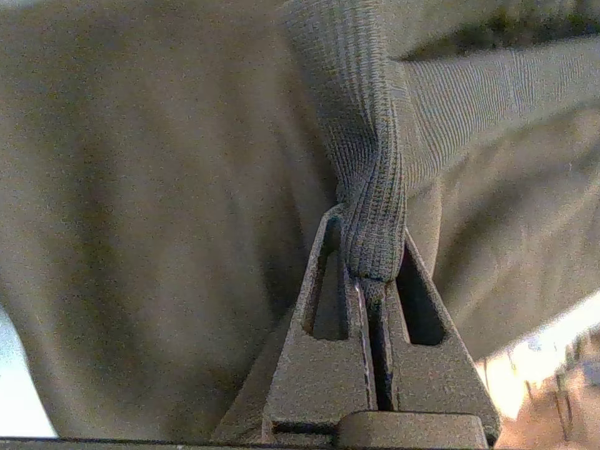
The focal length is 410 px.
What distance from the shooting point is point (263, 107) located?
22.6cm

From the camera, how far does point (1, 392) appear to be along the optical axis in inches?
7.85

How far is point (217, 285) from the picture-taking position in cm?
20.3

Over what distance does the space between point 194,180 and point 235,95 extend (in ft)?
0.172

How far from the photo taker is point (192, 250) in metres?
0.201

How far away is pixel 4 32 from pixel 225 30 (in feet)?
0.320

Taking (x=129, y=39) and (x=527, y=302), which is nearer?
(x=129, y=39)

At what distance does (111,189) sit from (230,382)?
10.8 cm

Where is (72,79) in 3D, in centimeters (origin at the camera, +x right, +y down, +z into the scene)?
(-10.0, -6.5, 18.7)

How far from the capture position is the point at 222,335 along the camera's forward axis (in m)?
0.201

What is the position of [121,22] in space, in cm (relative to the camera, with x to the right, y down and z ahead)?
(-8.4, -9.5, 19.7)

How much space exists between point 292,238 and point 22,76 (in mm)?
138

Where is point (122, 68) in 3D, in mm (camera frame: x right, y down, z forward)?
(-83, -73, 196)

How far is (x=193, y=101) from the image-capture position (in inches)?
8.33

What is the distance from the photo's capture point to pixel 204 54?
0.216m

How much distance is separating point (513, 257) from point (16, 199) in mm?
278

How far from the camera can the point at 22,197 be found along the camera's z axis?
0.174m

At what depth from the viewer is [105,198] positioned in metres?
0.189

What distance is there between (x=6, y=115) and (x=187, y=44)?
0.088m

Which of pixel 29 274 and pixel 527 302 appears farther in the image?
pixel 527 302

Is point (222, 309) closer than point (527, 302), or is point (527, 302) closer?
point (222, 309)
